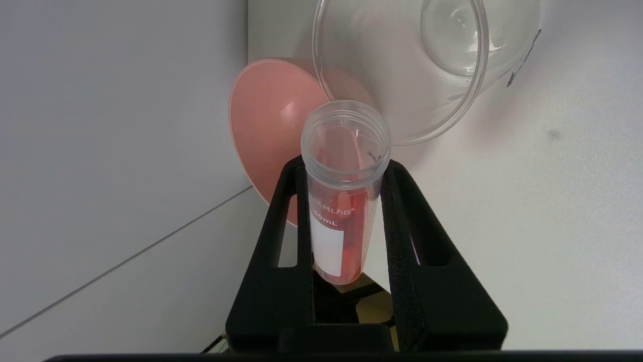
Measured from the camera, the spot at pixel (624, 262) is 20.4 cm away.
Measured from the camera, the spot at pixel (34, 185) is 25.5 cm away.
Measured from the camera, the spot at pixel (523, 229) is 23.8 cm away.
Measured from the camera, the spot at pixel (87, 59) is 23.8 cm away.
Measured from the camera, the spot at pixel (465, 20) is 20.1 cm away.
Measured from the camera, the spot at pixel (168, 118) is 31.8 cm away.
